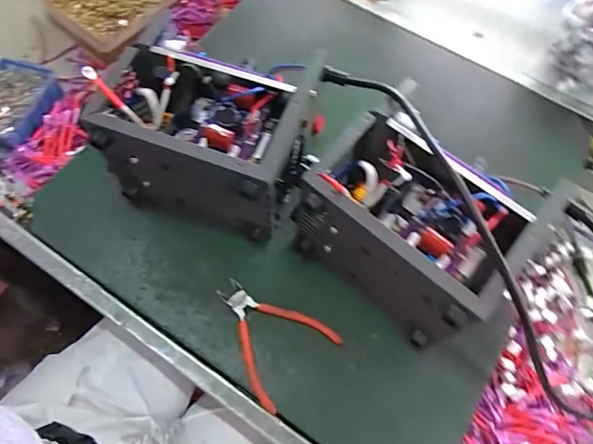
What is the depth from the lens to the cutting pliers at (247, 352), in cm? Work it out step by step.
Opposite edges: (230, 279), (275, 415)
Physical size parallel to the image plane: about 16.5 cm
Size in pixels = sqrt((275 - 230)^2 + (415 - 279)^2) = 143 px
Focal length: about 440 px
Depth = focal length * physical size / size in pixels = 440 * 16.5 / 143 = 50.8 cm
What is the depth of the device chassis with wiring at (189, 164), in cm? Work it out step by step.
Opposite edges: (80, 118), (306, 118)
Physical size parallel to the image plane: about 27.4 cm
Size in pixels = 306 - 80 = 226 px
Depth = focal length * physical size / size in pixels = 440 * 27.4 / 226 = 53.3 cm
